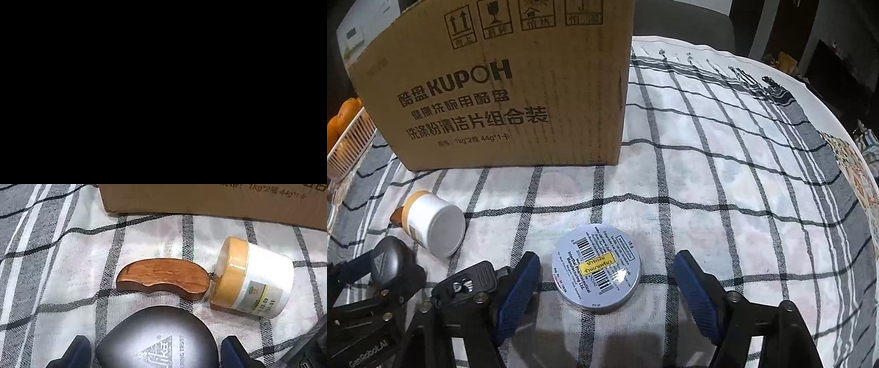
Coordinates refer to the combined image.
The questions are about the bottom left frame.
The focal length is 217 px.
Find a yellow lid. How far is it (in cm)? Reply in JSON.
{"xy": [231, 275], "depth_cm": 10.0}
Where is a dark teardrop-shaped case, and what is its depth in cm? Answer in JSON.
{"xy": [158, 357], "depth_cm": 9.2}
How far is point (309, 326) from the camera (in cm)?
12.2
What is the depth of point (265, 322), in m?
0.125
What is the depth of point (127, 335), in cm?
9.8
